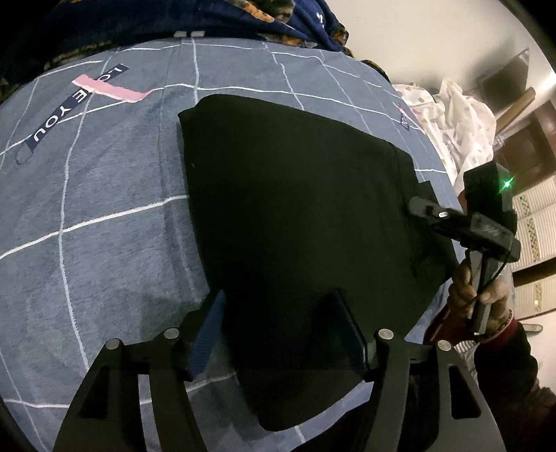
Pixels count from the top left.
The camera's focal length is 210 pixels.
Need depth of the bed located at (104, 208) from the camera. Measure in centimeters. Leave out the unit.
11.0
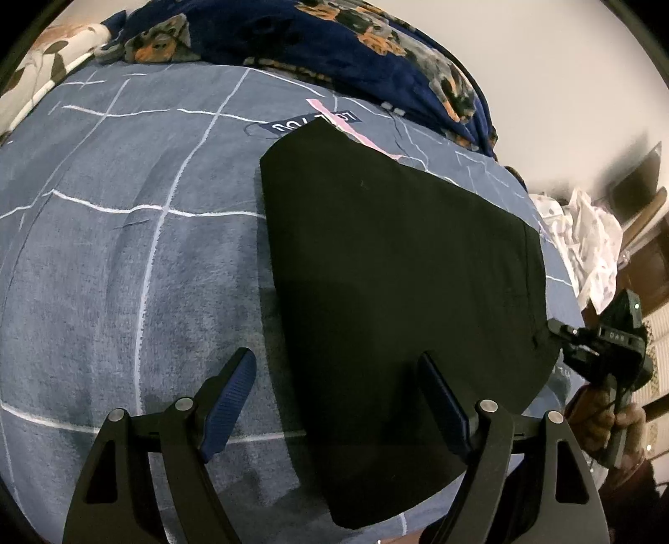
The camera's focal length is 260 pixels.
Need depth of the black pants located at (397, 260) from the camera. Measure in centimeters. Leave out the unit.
15.7
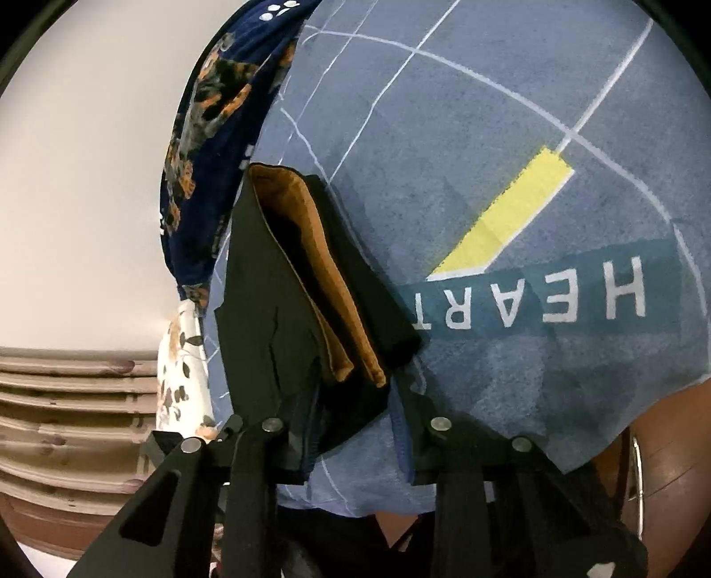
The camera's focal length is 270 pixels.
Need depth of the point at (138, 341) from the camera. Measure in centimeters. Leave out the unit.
90.7
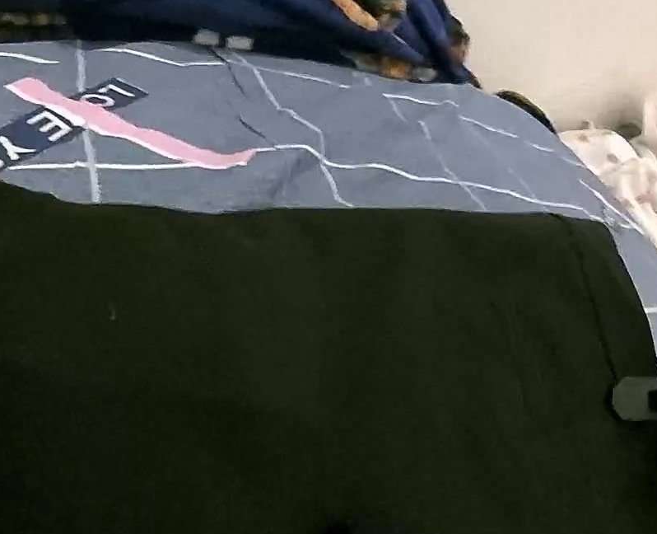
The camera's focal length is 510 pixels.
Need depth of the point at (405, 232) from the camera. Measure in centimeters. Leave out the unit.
19.3
